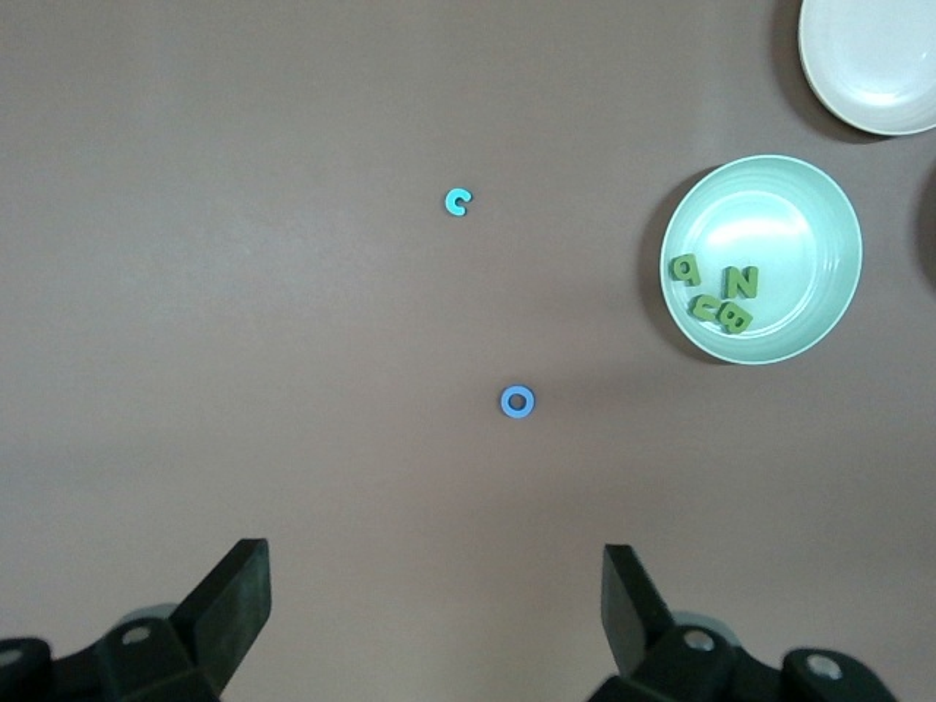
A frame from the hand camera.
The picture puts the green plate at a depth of 22 in.
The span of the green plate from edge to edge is 8 in.
